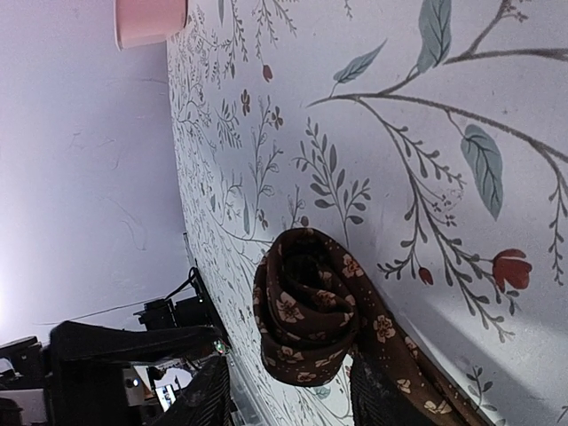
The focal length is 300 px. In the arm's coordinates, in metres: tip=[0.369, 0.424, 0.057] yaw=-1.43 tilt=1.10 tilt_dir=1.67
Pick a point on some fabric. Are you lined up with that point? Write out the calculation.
Fabric: at (320, 312)
Going straight down, the gripper lands at: (326, 349)
Offset right in the picture ~ -0.007 m
Offset up in the picture ~ 0.012 m
Picture right, in the arm's axes = (cos(yaw), sin(yaw)) = (cos(-1.43), sin(-1.43)) = (0.140, -0.990)
Picture up, in the arm's axes = (-sin(yaw), cos(yaw)) = (0.990, 0.140)
Move = offset right * picture right + offset up * picture up = -0.007 * (0.140, -0.990) + 0.012 * (0.990, 0.140) = (0.011, 0.009) m
New position = tip + move = (0.369, 0.424) + (0.011, 0.009) = (0.380, 0.433) m
Distance to move = sqrt(0.011**2 + 0.009**2) = 0.014 m
Lined up (within 0.02 m)? 0.014 < 0.02, so yes
